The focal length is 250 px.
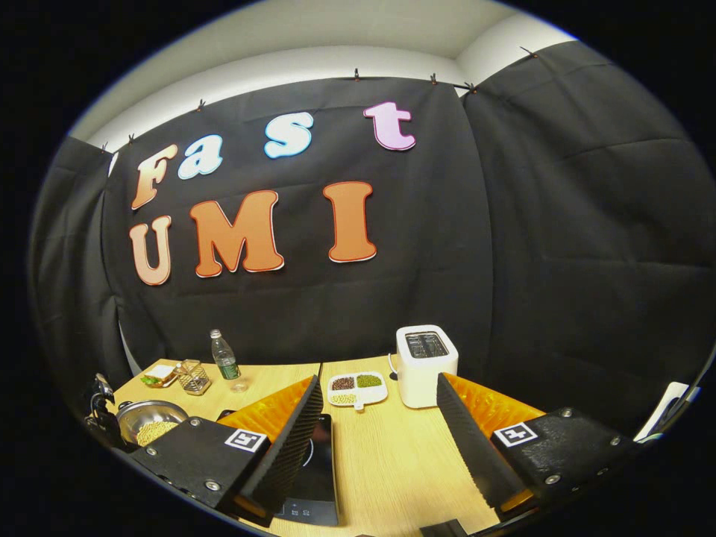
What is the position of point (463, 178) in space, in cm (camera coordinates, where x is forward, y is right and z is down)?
(79.2, 39.7, -39.4)

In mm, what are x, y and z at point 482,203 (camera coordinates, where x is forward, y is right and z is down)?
(800, 476, -286)

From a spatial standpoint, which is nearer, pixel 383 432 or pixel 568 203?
pixel 383 432

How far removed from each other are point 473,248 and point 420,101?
2.511ft

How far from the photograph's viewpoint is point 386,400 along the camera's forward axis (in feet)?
1.579

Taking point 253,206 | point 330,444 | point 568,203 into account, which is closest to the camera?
point 330,444

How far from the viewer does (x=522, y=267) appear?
2.228 feet

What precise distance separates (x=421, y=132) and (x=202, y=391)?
4.216ft

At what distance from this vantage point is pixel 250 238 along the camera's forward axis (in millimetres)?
747

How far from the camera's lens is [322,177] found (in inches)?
29.93

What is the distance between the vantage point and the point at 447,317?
815 mm

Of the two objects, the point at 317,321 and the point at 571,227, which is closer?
the point at 571,227

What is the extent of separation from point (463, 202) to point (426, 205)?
15.1 cm

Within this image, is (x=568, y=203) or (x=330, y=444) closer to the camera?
(x=330, y=444)

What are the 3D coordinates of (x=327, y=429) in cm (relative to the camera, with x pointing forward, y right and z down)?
(35.0, -6.5, 34.3)

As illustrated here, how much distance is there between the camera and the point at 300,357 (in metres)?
0.792

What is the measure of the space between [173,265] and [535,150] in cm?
140.3

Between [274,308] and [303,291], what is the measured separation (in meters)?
0.126

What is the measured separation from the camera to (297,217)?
2.498ft

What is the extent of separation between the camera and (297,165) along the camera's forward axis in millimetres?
750

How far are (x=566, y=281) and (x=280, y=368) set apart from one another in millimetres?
967

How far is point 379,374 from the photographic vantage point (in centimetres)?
59.8

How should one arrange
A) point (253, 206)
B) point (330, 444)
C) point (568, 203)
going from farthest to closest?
point (253, 206), point (568, 203), point (330, 444)
